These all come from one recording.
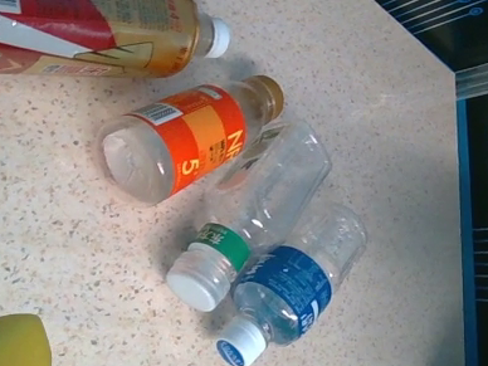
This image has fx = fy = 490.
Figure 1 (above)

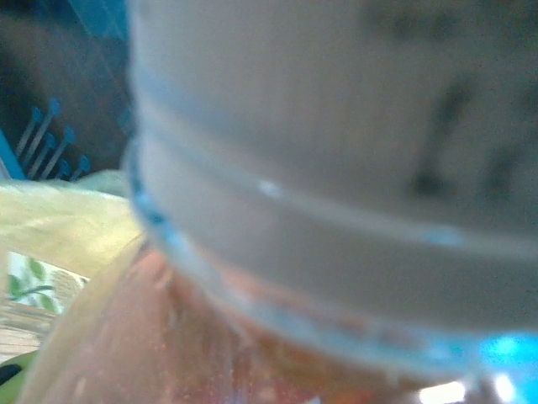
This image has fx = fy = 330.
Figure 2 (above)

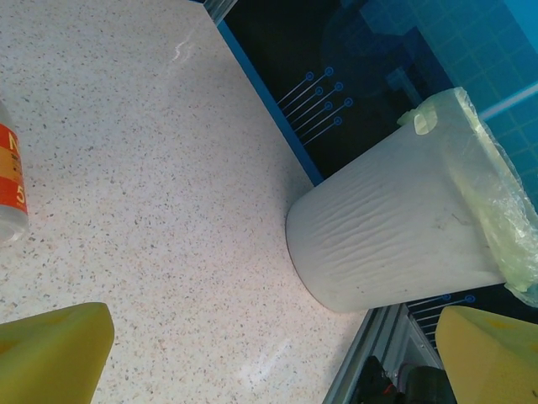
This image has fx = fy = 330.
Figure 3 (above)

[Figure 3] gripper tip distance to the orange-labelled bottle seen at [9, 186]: 0.250 m.
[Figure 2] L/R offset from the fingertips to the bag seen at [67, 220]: Left: 0.102 m.
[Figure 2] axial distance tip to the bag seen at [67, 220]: 0.073 m.
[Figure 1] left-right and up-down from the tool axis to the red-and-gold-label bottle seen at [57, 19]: Left: 0.118 m, then up: 0.026 m.
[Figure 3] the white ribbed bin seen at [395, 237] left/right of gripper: Right.
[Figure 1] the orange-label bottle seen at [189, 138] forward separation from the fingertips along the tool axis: 0.204 m.
